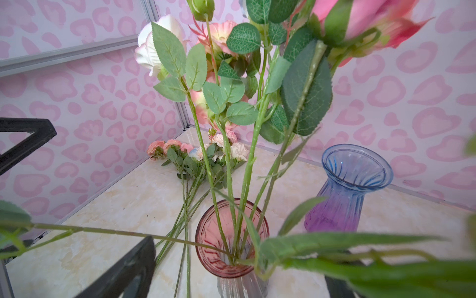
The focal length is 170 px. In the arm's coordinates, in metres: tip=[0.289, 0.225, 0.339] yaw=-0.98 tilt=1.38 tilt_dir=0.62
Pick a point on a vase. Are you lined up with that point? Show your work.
Vase: pixel (359, 172)
Going straight down, the gripper lands: below the picture
Offset right in the picture: about 0.213 m
Offset up in the picture: about 0.172 m
Picture right, in the arm's axes = (cos(yaw), sin(yaw)) = (cos(-0.98), sin(-0.98)) = (0.557, -0.830)
Picture up, in the arm's axes = (-sin(yaw), cos(yaw)) = (0.830, 0.557)
Move = offset right * picture right + offset up * picture up = 0.213 * (0.557, -0.830) + 0.172 * (0.830, 0.557) = (0.261, -0.081) m
Target = tip + move = (0.289, 0.225) + (0.261, -0.081) = (0.550, 0.144) m
Length of the move = sqrt(0.261^2 + (-0.081)^2) = 0.273 m
Lined up (within 0.02 m)? 0.273 >= 0.02, so no
